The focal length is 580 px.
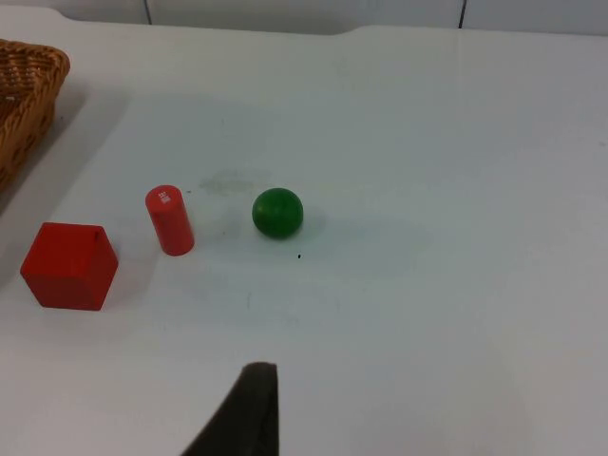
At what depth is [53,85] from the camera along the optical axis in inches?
22.35

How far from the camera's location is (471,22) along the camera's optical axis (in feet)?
2.347

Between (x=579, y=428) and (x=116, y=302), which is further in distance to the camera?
(x=116, y=302)

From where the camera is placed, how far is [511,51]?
0.690 m

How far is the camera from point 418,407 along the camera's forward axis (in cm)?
40.6

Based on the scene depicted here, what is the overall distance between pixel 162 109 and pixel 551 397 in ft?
1.541

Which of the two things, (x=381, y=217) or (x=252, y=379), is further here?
(x=381, y=217)

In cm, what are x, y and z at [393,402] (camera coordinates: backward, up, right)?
(-40.8, -11.1, 6.4)

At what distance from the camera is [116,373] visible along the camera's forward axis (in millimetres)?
429

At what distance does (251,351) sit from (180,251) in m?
0.115

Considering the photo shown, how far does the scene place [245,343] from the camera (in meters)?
0.442

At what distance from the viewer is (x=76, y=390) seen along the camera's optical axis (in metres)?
0.421

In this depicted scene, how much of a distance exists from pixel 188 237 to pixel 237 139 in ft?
0.494

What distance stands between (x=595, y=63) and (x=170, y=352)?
57.2cm

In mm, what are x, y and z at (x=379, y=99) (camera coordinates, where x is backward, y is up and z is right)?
(-637, 159, 84)

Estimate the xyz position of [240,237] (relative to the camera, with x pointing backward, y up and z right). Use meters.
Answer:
(-0.511, 0.005, -0.055)

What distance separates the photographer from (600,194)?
535 millimetres

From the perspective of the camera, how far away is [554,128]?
597 millimetres

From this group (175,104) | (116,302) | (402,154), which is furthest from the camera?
(175,104)

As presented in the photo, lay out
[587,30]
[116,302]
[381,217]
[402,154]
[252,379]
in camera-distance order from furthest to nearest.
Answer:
[587,30]
[402,154]
[381,217]
[116,302]
[252,379]

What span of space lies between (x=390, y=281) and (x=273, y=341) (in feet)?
0.361

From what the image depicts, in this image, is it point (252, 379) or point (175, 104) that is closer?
point (252, 379)

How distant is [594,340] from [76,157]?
49.5 cm
